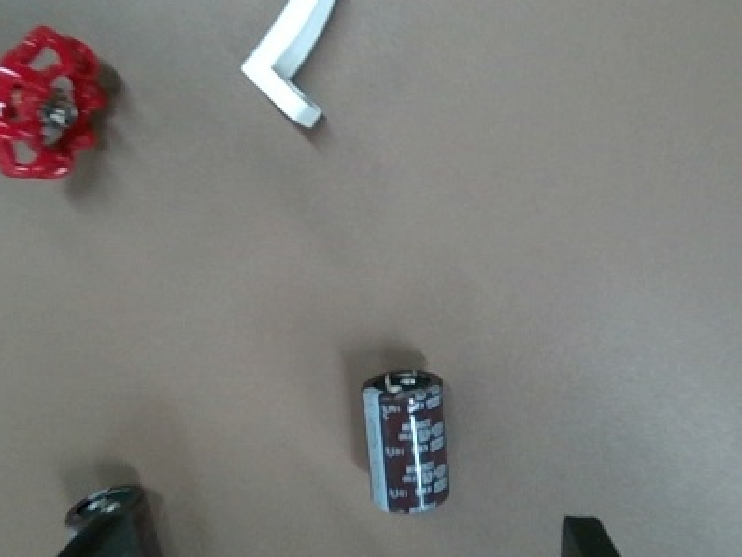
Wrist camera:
Reading the image from its right edge, does the valve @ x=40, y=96 come later than the white half-round clamp? -> yes
If a robot used the valve's position as its estimate of where the electrolytic capacitor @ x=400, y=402 is, which way would that estimate be off in the image, right or left? -> left
If you spun the picture half a turn, which of the valve or the electrolytic capacitor would sit higher in the frame? -> the electrolytic capacitor
